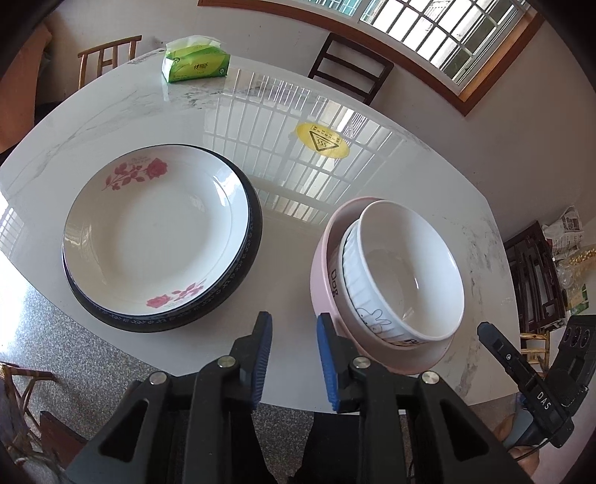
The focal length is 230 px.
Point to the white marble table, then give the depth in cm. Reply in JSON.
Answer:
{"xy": [130, 108], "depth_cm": 24.5}

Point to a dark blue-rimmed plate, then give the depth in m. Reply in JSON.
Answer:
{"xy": [234, 273], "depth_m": 0.162}

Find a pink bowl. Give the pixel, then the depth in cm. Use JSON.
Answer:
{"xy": [324, 276], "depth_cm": 13.5}

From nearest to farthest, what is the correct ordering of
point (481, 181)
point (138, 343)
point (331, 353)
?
1. point (331, 353)
2. point (138, 343)
3. point (481, 181)

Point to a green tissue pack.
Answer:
(196, 61)

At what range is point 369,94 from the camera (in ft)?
2.85

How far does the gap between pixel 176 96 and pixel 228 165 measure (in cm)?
25.8

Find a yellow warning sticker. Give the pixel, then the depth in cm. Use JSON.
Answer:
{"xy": [322, 140], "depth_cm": 34.2}

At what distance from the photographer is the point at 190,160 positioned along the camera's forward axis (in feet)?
0.65

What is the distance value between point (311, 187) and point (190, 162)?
0.497ft

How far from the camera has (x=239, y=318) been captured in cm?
18.5

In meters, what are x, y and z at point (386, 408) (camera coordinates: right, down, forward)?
(0.027, 0.045, 0.053)

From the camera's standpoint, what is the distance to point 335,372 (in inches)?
2.88

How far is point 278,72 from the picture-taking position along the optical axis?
44.8 centimetres

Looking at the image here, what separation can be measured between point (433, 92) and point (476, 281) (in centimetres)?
104.5

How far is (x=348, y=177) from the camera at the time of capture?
0.32m

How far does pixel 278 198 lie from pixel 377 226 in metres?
0.12

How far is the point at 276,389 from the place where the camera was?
169 mm

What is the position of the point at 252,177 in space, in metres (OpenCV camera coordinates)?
(-0.049, -0.094, 0.255)

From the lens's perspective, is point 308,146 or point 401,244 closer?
point 401,244

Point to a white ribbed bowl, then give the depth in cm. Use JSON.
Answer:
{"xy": [406, 272], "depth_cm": 19.1}

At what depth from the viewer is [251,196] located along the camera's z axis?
0.20m

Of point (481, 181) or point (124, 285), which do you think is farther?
point (481, 181)
